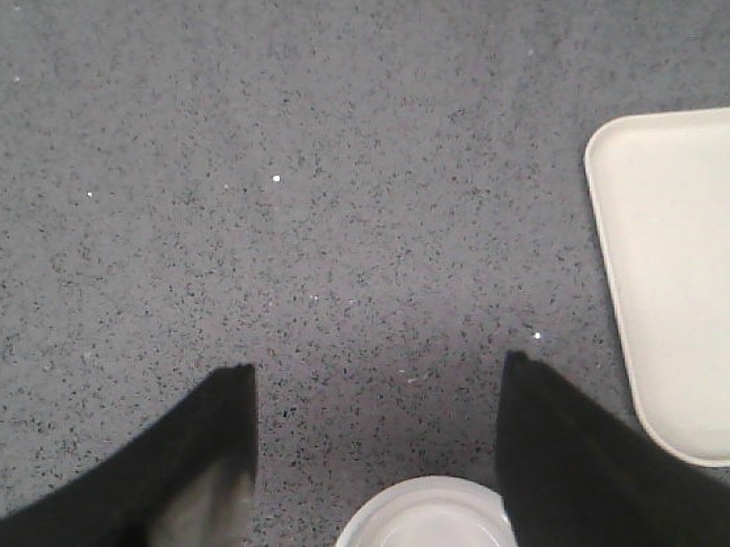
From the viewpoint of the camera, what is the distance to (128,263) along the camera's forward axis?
42.9cm

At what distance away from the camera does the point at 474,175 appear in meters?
0.427

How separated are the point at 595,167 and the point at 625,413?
15.7cm

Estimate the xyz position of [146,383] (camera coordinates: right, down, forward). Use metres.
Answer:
(-0.132, 0.067, 0.396)

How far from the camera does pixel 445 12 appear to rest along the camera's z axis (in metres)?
0.484

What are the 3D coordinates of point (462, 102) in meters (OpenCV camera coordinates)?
(0.069, -0.120, 0.450)

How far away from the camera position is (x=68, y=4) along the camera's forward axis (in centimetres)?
52.9

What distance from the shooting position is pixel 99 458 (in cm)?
38.1

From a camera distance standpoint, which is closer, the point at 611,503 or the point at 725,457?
the point at 611,503

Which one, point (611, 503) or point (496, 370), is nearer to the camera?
point (611, 503)

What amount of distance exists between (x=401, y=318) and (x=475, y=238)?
71 millimetres

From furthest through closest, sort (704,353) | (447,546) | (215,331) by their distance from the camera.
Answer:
(215,331) → (704,353) → (447,546)

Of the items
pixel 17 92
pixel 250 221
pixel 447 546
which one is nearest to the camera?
pixel 447 546

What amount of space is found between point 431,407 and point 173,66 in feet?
1.054

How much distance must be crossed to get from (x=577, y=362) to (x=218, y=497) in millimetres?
312

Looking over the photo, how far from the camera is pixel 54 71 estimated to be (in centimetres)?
50.2

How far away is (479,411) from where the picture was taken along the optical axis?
36.8 centimetres

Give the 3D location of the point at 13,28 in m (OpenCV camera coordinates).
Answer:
(-0.285, -0.199, 0.525)

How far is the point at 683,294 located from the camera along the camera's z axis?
37.9cm

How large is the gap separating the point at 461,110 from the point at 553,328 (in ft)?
0.548

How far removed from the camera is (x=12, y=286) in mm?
432

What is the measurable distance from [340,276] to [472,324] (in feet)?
0.288

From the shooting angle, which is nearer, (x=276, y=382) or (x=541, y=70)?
(x=276, y=382)
